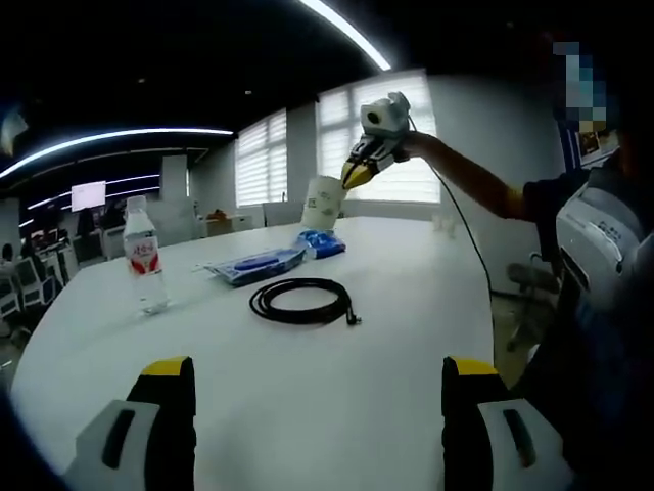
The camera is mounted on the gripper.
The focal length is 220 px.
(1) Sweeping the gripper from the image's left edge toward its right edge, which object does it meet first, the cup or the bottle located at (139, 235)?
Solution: The bottle.
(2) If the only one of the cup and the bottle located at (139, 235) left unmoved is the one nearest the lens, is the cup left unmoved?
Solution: No.
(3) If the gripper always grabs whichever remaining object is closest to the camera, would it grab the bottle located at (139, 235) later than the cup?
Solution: No.
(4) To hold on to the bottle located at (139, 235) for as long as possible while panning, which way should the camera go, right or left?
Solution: Left.
